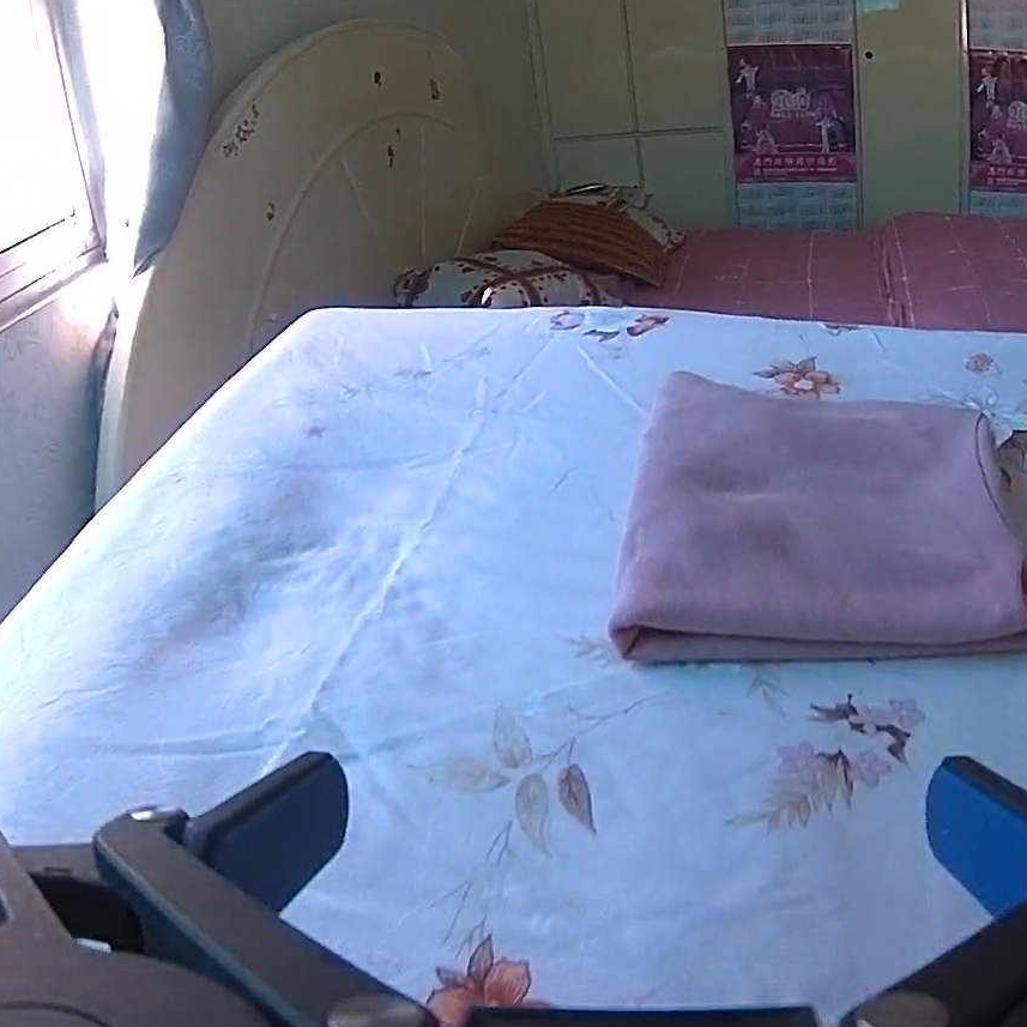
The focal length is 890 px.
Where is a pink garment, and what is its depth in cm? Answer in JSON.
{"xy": [822, 525], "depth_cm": 51.0}
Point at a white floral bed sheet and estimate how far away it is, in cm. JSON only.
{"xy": [427, 579], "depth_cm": 55.2}
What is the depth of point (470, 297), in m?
1.55
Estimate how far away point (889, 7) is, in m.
2.25
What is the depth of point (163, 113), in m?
0.92
